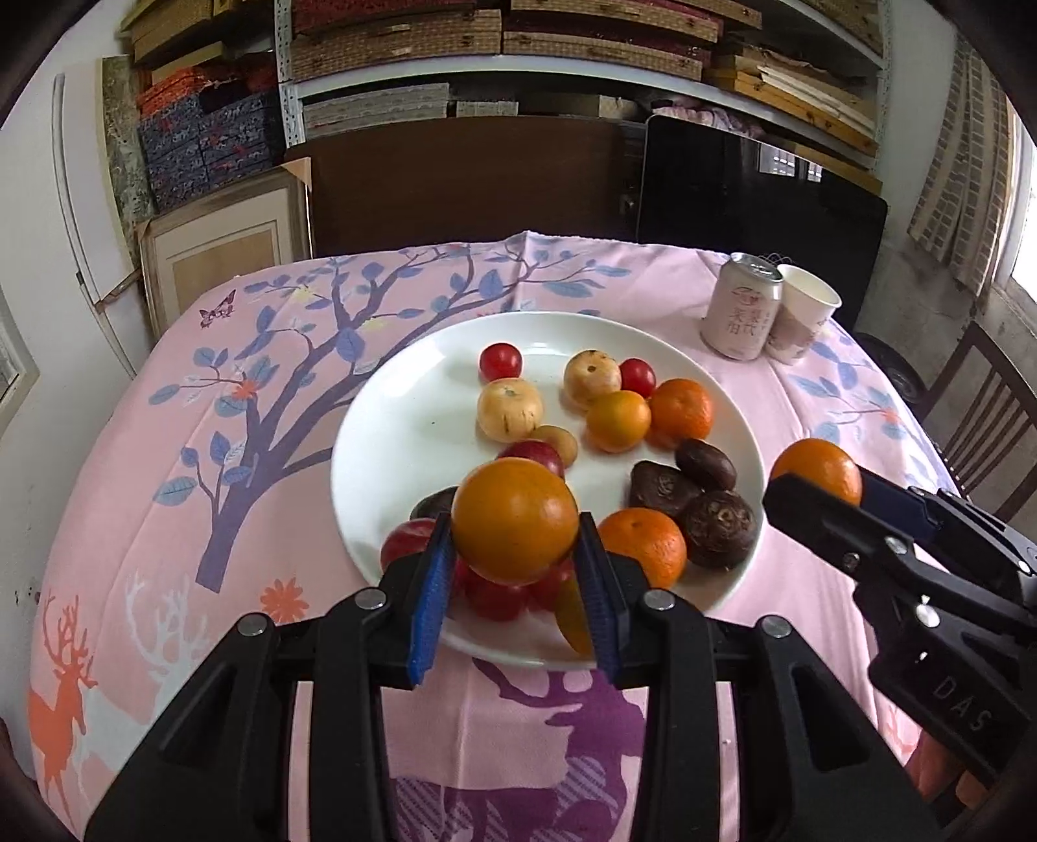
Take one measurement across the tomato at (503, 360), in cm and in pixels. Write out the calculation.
True span ≈ 3.0 cm
Opposite edges: (479, 364), (521, 358)
Span in the image = √((521 - 479)² + (364 - 358)²) = 42 px
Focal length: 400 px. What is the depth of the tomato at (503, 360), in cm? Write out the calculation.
Depth = focal length · true span / span in the image = 400 · 3.0 / 42 = 28.6 cm
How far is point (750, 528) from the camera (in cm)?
16.4
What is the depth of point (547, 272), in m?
0.42
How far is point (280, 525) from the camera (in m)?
0.21
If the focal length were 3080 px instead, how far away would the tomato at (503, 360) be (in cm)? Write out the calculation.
Depth = focal length · true span / span in the image = 3080 · 3.0 / 42 = 220.0 cm
